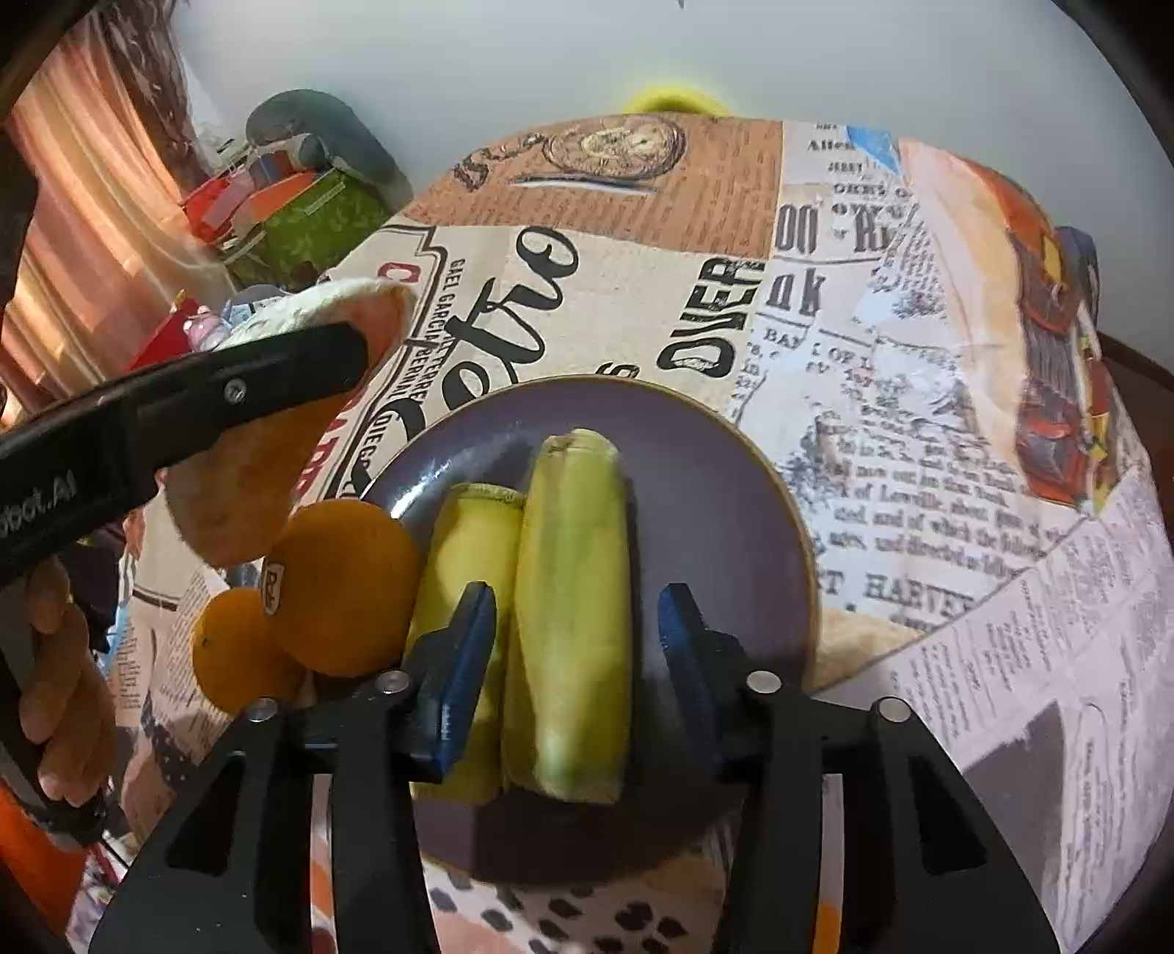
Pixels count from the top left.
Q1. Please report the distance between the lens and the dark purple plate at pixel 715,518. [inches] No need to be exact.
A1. It's 6 in away.

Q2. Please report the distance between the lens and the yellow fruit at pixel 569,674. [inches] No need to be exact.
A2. It's 4 in away.

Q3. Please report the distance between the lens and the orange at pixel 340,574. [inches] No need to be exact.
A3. It's 5 in away.

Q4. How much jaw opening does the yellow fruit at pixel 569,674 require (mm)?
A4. That'd be about 33 mm.

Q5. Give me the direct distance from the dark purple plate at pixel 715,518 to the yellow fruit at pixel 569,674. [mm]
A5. Somewhere around 72 mm.

